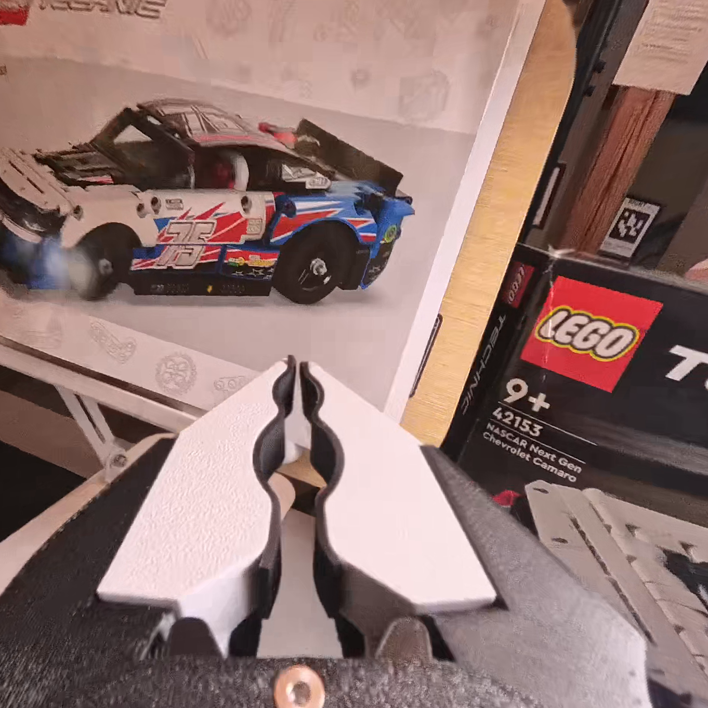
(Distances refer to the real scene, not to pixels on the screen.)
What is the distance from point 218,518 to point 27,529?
0.315 metres

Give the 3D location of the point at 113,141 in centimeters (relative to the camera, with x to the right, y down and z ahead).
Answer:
(-11.6, -9.9, 19.9)

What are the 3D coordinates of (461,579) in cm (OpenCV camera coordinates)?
(1.7, 3.7, 6.6)

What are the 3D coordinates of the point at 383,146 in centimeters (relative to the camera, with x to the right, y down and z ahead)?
(1.0, -8.2, 18.6)

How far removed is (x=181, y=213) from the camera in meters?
0.192

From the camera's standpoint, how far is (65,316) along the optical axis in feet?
0.637

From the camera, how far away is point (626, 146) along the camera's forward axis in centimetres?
206.4

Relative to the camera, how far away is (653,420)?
0.630 feet

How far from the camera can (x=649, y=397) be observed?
0.192m

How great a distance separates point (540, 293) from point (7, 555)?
36.6 cm

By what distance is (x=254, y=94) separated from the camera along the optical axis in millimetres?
194

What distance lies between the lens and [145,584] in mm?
58

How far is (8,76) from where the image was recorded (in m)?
0.213

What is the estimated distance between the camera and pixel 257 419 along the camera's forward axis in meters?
0.099
